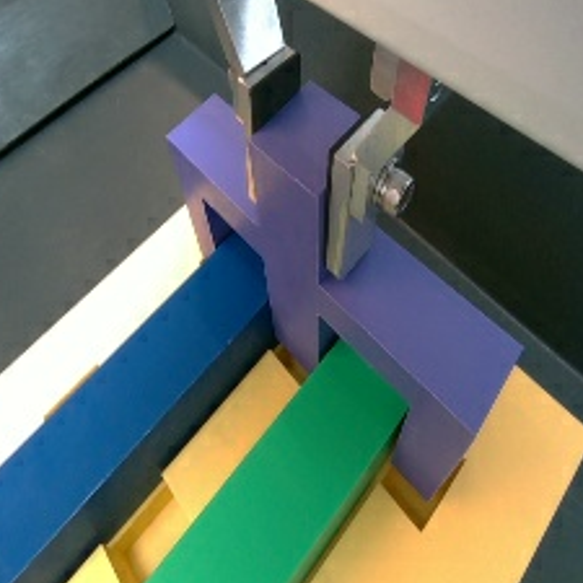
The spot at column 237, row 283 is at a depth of 19.8 centimetres.
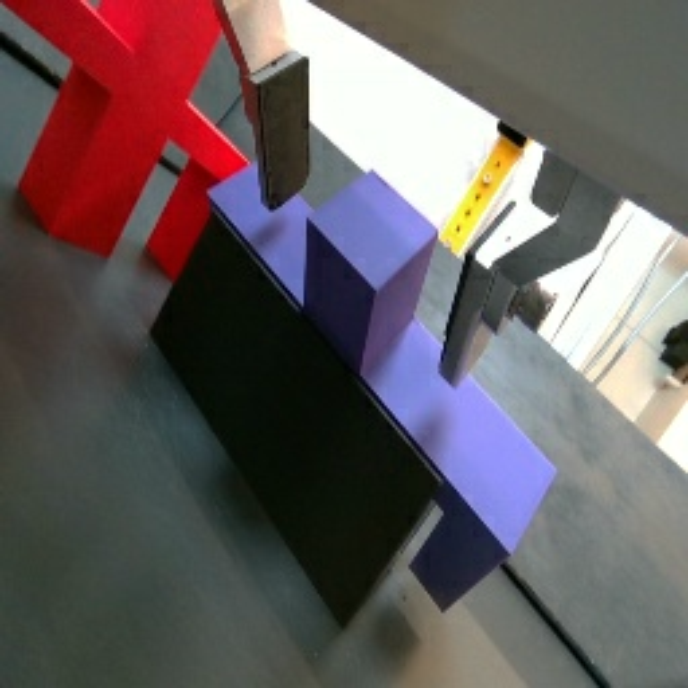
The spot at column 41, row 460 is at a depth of 9.8 centimetres.
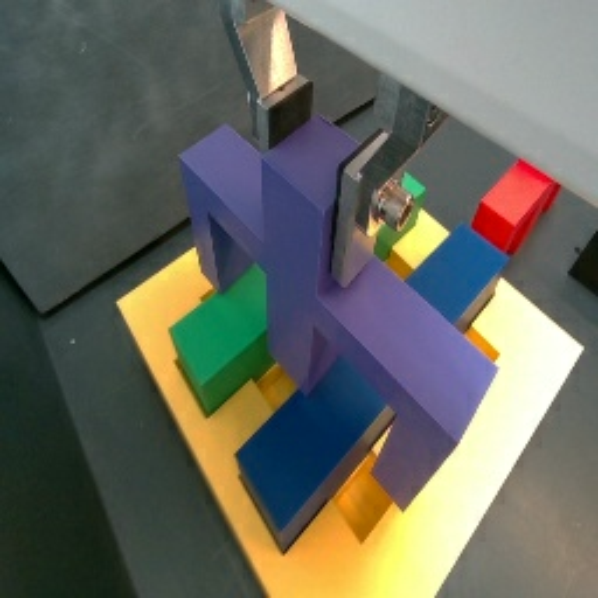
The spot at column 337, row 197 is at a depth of 11.9 centimetres.
